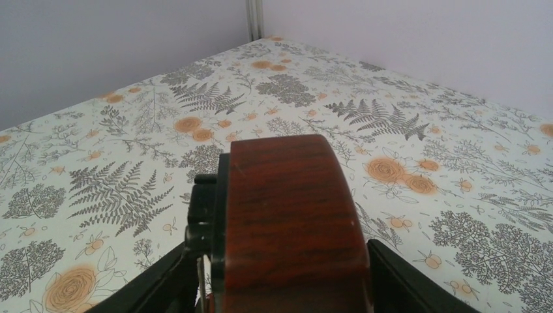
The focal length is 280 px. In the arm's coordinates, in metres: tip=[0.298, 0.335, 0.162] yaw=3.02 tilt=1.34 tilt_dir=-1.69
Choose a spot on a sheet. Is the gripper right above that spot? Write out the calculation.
Sheet: pixel (444, 153)
Where the gripper would land: (283, 258)
Gap right in the image: about 0.203 m
Gap up in the image: about 0.236 m
Image right, in the arm's axes = (cos(yaw), sin(yaw)) = (cos(3.02), sin(3.02)) = (-0.993, 0.121)
Image up, in the arm's axes = (-sin(yaw), cos(yaw)) = (-0.121, -0.993)
Move = gap right * image right + gap up * image up = 0.203 * (-0.993, 0.121) + 0.236 * (-0.121, -0.993) = (-0.230, -0.210) m
Goal = tip + move = (0.298, 0.335) + (-0.230, -0.210) = (0.068, 0.125) m
Length of the move = sqrt((-0.230)^2 + (-0.210)^2) = 0.311 m
Lined up (within 0.02 m)? 0.311 >= 0.02, so no
